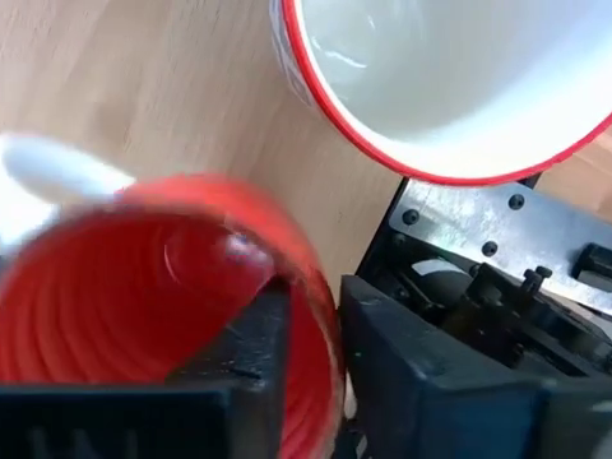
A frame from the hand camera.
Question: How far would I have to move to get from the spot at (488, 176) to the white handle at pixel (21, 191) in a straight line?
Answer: 18.7 centimetres

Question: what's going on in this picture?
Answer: a close-up view over a wooden surface shows a blurry red cup-like container by dark gripper fingers, a white container with a red rim, and some black and silver metal hardware.

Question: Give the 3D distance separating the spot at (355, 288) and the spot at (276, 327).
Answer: 2.6 centimetres

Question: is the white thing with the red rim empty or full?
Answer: it looks empty.

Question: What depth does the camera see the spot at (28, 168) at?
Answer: 17.5 centimetres

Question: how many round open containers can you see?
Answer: two of them

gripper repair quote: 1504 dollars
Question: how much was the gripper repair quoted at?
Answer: it was quoted at 1504 dollars.

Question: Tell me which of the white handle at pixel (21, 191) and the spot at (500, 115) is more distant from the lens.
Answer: the white handle at pixel (21, 191)

